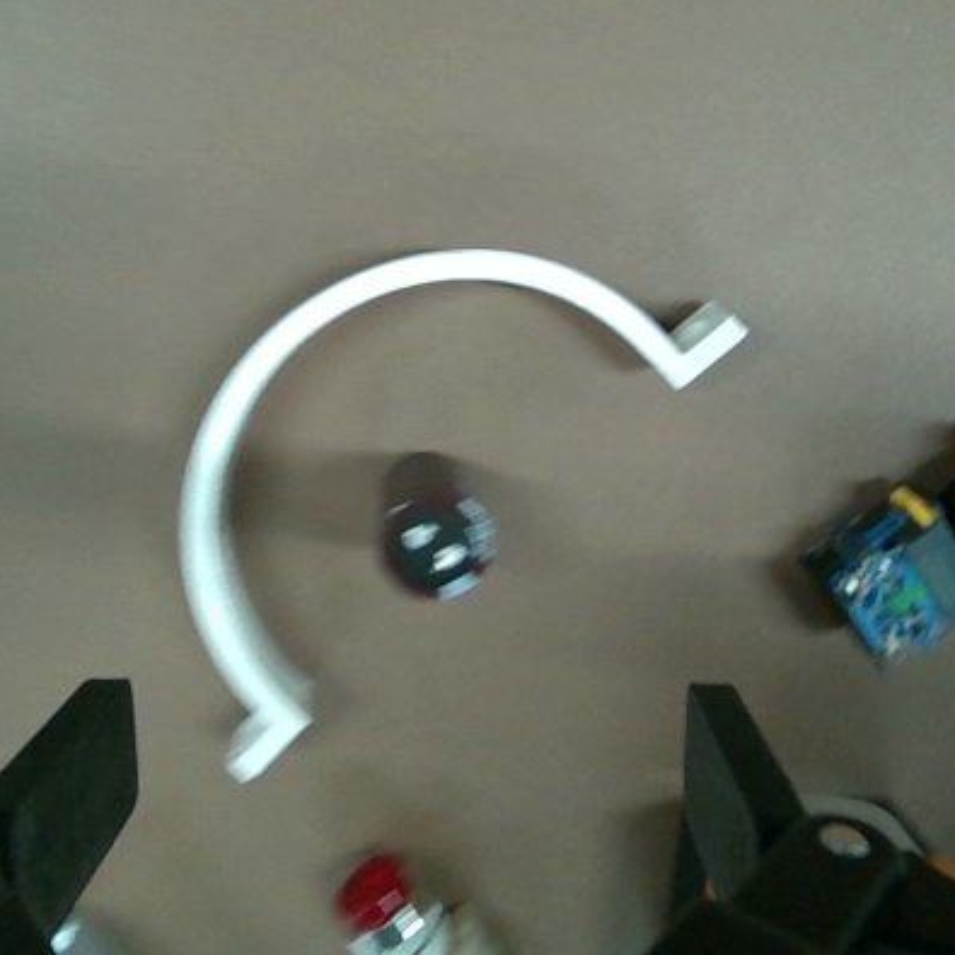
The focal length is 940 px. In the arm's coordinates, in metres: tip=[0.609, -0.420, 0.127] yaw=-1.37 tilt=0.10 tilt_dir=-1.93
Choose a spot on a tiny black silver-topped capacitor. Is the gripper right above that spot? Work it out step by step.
Tiny black silver-topped capacitor: at (436, 523)
Where the gripper would land: (403, 579)
Gap right in the image ≈ 0.009 m
Gap up in the image ≈ 0.014 m
Image right, in the arm's axes = (cos(yaw), sin(yaw)) = (cos(-1.37), sin(-1.37)) = (0.199, -0.980)
Image up, in the arm's axes = (-sin(yaw), cos(yaw)) = (0.980, 0.199)
Move = gap right × image right + gap up × image up = 0.009 × (0.199, -0.980) + 0.014 × (0.980, 0.199) = (0.016, -0.006) m
New position = tip + move = (0.609, -0.420) + (0.016, -0.006) = (0.625, -0.426) m
Distance to move = √(0.016² + (-0.006)²) = 0.017 m
Lined up (within 0.02 m)? 0.017 < 0.02, so yes
